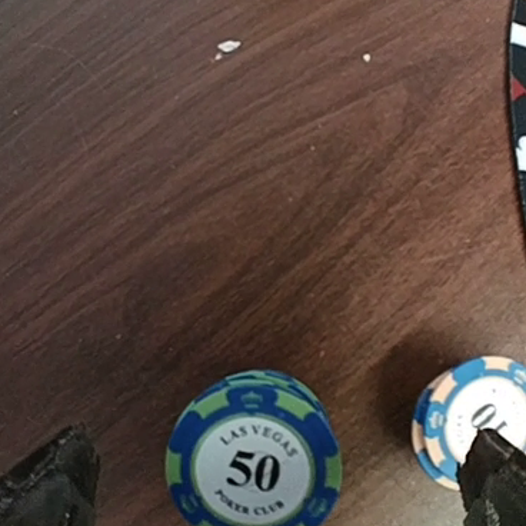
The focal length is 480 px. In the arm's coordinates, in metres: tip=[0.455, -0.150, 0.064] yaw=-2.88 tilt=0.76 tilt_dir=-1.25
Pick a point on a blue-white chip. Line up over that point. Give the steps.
Blue-white chip: at (493, 392)
Spot straight below the gripper: (279, 459)
Offset right in the image: about 0.061 m
Offset up in the image: about 0.012 m
Image right, in the arm's axes = (cos(yaw), sin(yaw)) = (cos(-2.88), sin(-2.88)) = (-0.966, -0.259)
Image up, in the arm's axes = (-sin(yaw), cos(yaw)) = (0.259, -0.966)
Move = offset right * image right + offset up * image up = 0.061 * (-0.966, -0.259) + 0.012 * (0.259, -0.966) = (-0.056, -0.027) m
New position = tip + move = (0.455, -0.150) + (-0.056, -0.027) = (0.399, -0.177) m
Distance to move = sqrt((-0.056)^2 + (-0.027)^2) = 0.062 m
Lined up already (within 0.02 m)? 0.062 >= 0.02, so no
